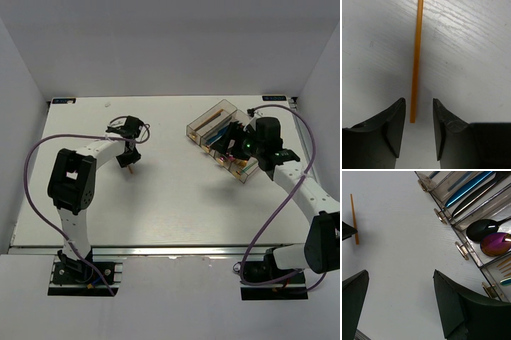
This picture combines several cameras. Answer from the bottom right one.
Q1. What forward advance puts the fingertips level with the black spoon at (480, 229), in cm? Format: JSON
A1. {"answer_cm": 10.9}

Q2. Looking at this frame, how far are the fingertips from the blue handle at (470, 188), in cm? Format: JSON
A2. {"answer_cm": 23.1}

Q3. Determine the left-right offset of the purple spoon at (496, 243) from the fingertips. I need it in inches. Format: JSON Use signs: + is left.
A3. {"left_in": -5.9}

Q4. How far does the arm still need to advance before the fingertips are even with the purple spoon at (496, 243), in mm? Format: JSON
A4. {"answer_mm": 77}

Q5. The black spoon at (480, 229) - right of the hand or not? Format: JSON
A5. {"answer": true}

